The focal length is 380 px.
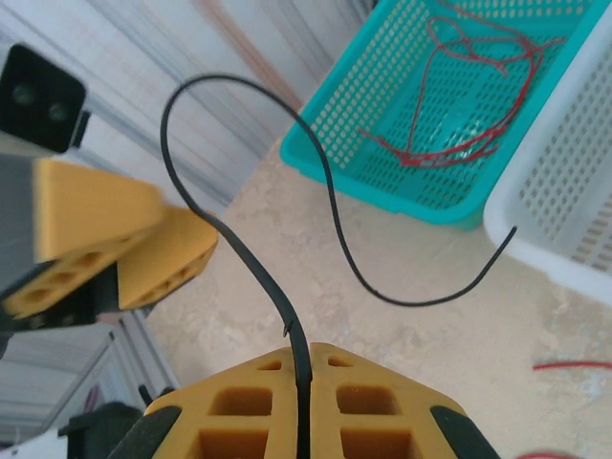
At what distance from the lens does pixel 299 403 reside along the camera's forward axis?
70 millimetres

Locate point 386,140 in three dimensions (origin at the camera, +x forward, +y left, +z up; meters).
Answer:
(0.514, -0.114, 0.119)

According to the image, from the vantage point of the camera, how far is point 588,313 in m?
0.309

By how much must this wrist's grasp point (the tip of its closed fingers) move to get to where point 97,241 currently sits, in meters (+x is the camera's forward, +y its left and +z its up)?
(0.024, 0.066, 0.029)

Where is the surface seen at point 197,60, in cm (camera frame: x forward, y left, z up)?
(60.1, 17.1, 26.7)

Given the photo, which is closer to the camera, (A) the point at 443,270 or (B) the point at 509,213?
(B) the point at 509,213

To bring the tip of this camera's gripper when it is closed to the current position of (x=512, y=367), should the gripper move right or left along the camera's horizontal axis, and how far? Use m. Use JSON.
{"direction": "right", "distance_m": 0.179}

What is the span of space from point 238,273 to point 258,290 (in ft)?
0.178

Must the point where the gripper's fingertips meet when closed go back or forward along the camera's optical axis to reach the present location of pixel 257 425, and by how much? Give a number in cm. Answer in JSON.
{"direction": "back", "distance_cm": 3.5}

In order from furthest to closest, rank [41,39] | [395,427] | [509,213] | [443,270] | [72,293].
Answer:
[41,39] → [443,270] → [509,213] → [72,293] → [395,427]

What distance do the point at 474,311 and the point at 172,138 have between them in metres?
0.520

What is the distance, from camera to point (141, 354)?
61.4cm

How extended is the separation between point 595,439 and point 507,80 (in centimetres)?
37.5

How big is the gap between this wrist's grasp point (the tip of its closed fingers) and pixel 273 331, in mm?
404

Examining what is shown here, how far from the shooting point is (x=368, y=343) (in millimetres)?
404

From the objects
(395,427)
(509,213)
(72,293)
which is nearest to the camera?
(395,427)

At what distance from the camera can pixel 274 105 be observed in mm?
717

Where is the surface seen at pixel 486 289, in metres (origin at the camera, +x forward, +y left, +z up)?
(0.362, -0.176, -0.060)

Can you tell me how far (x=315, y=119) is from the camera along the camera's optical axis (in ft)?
1.570

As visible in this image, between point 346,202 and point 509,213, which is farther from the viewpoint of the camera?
point 346,202

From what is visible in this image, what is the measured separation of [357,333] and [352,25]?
61.8 centimetres

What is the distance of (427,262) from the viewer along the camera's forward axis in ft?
1.337

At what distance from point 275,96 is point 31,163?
63.3cm

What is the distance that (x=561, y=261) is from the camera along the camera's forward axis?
0.794ft

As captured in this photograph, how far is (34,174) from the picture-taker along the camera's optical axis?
0.115 meters

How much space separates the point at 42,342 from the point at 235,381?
0.717m

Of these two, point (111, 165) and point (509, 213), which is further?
point (111, 165)
